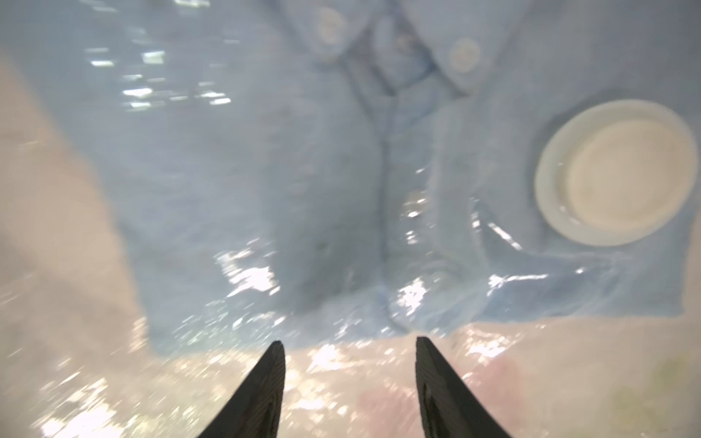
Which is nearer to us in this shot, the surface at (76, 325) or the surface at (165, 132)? The surface at (165, 132).
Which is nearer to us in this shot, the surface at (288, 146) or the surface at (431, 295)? The surface at (288, 146).
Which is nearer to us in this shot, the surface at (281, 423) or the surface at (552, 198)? The surface at (552, 198).
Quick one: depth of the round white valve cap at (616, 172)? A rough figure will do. Approximately 123 mm.
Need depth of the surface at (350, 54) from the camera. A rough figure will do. Approximately 110 mm.
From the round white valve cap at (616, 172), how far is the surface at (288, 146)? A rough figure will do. Approximately 164 mm.
